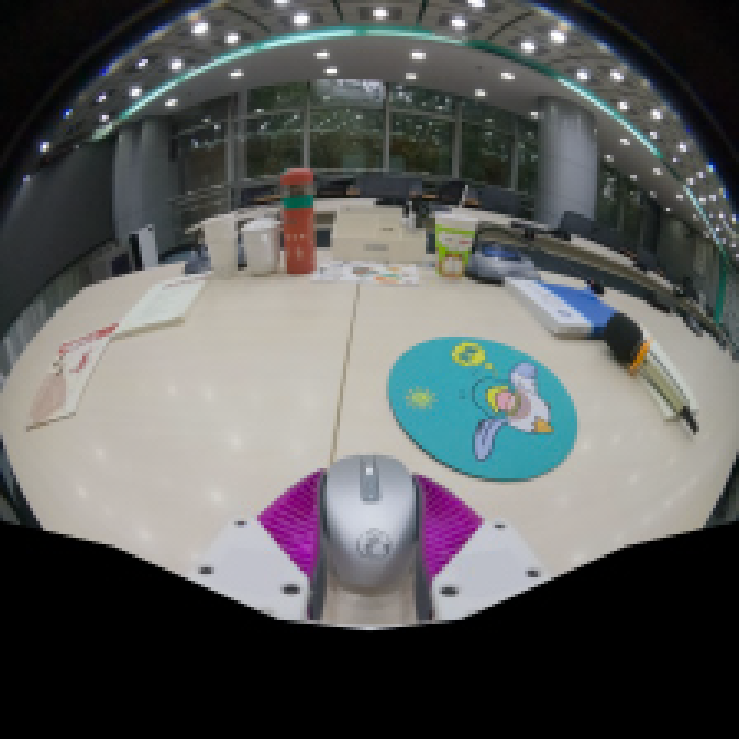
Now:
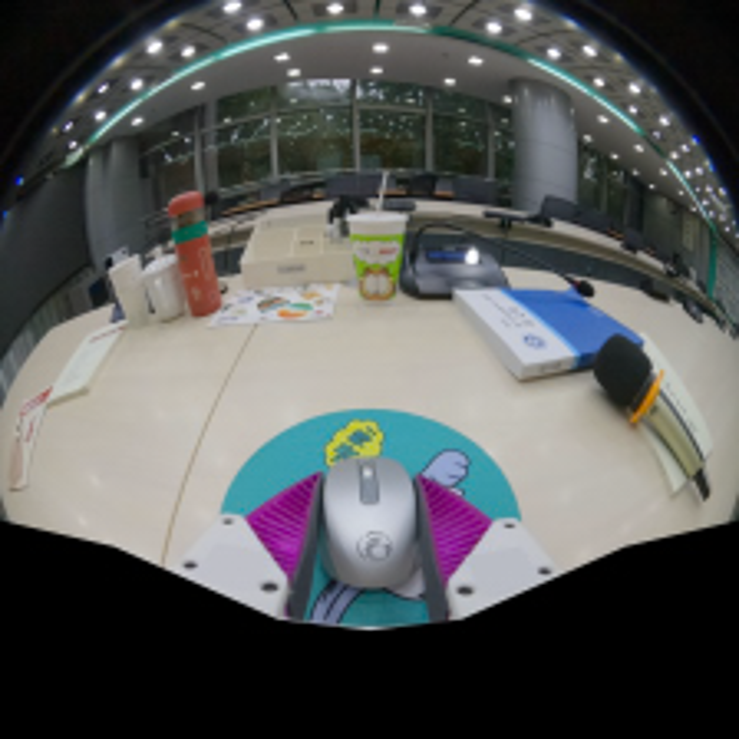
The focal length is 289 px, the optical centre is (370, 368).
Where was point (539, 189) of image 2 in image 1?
[559, 204]
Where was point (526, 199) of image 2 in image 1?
[546, 213]
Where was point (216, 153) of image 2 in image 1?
[243, 143]
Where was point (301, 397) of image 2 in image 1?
[421, 328]
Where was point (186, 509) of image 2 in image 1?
[352, 391]
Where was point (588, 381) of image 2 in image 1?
[601, 345]
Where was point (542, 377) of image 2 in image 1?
[570, 336]
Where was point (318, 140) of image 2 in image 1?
[344, 138]
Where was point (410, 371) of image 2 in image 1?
[488, 322]
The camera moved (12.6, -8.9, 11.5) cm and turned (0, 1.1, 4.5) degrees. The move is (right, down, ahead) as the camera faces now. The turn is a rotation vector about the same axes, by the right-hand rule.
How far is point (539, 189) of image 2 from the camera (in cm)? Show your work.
In image 1: (559, 204)
Lens distortion: too large to triangulate
Estimated depth ≈ 272.0 cm
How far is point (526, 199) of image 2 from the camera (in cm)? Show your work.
In image 1: (546, 213)
Lens distortion: too large to triangulate
Estimated depth ≈ 298.5 cm
